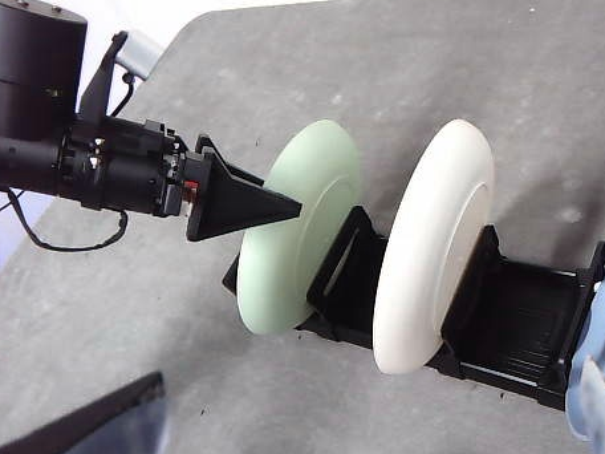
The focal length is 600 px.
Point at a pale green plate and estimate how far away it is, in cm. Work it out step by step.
Position in the image: (315, 170)
Endpoints: (253, 330), (339, 125)
Size in the image = sqrt((339 - 253)^2 + (330 - 125)^2) = 222 px
Actual size: about 18.8 cm
Depth = focal length * actual size / size in the image = 600 * 18.8 / 222 = 50.8 cm
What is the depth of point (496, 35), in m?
0.724
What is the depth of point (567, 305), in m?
0.494
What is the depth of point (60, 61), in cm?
34.1
